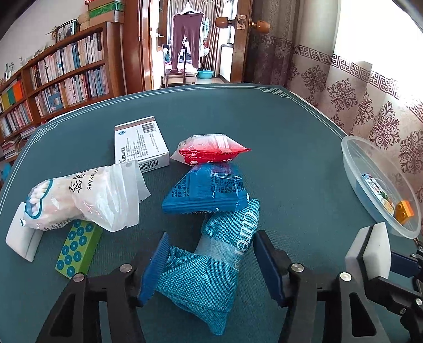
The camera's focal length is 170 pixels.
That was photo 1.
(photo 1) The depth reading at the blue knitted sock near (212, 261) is 9 centimeters.
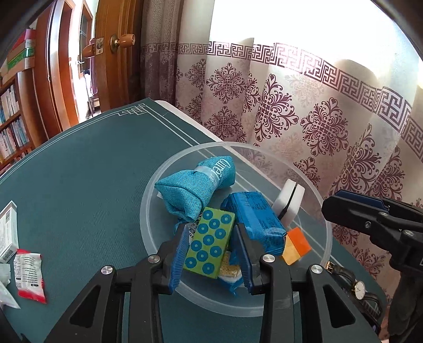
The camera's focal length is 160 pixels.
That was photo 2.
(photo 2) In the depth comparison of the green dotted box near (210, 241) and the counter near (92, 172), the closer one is the green dotted box.
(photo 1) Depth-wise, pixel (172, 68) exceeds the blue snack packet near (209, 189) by 209 centimeters.
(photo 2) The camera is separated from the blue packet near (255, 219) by 14 centimeters.
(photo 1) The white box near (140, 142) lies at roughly 20 centimeters from the camera.
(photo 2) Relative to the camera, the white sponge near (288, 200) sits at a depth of 16 centimeters.
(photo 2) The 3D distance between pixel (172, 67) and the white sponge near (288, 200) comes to 74 centimeters.
